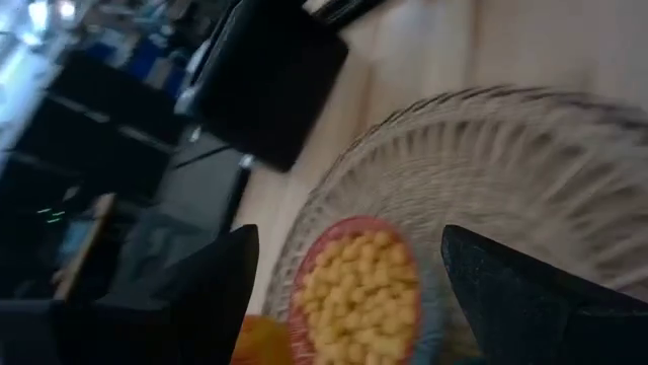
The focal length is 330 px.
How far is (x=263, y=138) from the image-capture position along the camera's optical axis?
45.1 centimetres

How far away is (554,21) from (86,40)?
15.792 feet

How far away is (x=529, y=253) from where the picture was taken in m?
0.200

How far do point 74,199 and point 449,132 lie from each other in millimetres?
4315

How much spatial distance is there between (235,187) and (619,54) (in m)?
0.510

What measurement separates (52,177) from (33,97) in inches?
36.78

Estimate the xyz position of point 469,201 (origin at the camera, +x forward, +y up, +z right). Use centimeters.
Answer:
(24.5, -1.2, 10.7)

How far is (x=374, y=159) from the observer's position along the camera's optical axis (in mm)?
347

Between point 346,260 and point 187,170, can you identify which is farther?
point 187,170

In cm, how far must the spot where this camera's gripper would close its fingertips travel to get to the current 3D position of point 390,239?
11.4

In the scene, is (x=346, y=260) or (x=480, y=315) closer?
(x=480, y=315)

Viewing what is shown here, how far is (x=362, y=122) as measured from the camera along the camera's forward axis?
0.396m

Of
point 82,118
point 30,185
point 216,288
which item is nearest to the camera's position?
point 216,288

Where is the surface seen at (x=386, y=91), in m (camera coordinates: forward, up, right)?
(0.386, 0.110, 0.071)

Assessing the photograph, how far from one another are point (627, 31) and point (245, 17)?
0.375 meters

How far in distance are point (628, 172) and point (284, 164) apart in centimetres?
37.7

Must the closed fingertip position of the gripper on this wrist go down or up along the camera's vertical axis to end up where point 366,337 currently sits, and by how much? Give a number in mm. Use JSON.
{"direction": "down", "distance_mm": 73}

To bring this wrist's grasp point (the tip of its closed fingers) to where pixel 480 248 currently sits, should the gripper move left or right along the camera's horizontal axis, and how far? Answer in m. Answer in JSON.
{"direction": "right", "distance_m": 0.030}

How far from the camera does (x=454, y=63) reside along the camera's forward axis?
1.058 feet

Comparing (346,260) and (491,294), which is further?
(346,260)

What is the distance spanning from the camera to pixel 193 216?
10.624 feet

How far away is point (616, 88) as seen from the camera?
20.7 centimetres

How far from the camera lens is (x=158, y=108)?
413.0 cm

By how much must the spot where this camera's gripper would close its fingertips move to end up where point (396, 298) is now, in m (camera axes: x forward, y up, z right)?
(0.085, -0.048, 0.032)

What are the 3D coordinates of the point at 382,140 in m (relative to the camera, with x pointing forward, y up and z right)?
(0.349, 0.048, 0.059)

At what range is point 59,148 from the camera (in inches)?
137.49

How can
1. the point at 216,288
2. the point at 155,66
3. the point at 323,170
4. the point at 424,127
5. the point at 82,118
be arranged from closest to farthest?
the point at 216,288
the point at 424,127
the point at 323,170
the point at 82,118
the point at 155,66
